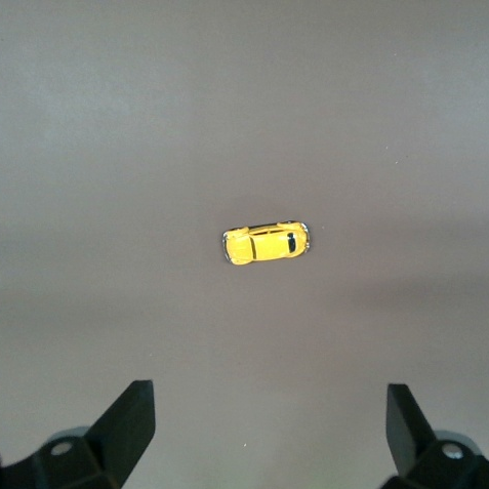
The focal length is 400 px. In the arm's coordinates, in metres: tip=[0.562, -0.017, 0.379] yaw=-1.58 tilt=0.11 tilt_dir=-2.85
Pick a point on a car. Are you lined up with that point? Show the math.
Car: at (265, 245)
Going straight down, the gripper lands at: (279, 234)
Gap right in the picture ≈ -0.019 m
Gap up in the picture ≈ -0.013 m
Picture right, in the arm's axes = (cos(yaw), sin(yaw)) = (cos(-1.58), sin(-1.58)) = (-0.009, -1.000)
Picture up, in the arm's axes = (-sin(yaw), cos(yaw)) = (1.000, -0.009)
Move = gap right × picture right + gap up × picture up = -0.019 × (-0.009, -1.000) + (-0.013) × (1.000, -0.009) = (-0.013, 0.019) m
Target = tip + move = (0.562, -0.017) + (-0.013, 0.019) = (0.549, 0.002) m
Length of the move = √((-0.013)² + 0.019²) = 0.023 m
Lined up (within 0.02 m)? 0.023 ≥ 0.02, so no
